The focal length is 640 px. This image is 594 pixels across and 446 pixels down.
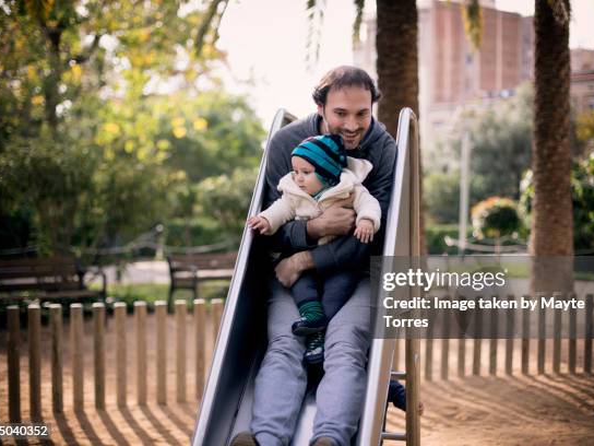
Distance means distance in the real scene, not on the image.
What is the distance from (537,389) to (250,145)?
2659 cm

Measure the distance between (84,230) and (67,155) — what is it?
2037 mm

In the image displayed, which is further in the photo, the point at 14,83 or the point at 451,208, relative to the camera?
the point at 451,208

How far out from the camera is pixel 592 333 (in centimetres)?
678

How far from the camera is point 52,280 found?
34.3 feet

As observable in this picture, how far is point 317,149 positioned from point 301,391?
107 cm

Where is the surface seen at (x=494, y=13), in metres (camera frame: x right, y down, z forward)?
(4.75, -5.04, 15.28)

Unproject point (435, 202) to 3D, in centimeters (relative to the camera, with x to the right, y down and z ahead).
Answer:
(605, -89, 2782)

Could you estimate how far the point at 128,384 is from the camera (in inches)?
264

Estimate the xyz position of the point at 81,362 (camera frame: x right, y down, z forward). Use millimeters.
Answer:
(-1843, 1190, 5492)

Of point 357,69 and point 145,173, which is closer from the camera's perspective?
point 357,69

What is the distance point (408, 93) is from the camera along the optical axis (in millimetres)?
6766

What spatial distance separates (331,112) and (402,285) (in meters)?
0.88

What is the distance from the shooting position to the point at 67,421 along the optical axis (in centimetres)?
518

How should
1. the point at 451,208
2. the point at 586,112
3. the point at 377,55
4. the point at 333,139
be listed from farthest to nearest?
the point at 451,208, the point at 586,112, the point at 377,55, the point at 333,139

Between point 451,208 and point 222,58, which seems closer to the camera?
point 222,58

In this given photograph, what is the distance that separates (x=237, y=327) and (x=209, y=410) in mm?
455

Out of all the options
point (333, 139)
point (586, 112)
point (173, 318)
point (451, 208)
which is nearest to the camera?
point (333, 139)

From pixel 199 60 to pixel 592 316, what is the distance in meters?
11.1

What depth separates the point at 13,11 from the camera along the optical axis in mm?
10922

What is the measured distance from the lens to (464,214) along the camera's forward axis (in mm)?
19942

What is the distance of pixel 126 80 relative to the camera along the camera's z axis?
14575 millimetres

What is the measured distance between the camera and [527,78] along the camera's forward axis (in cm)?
2795
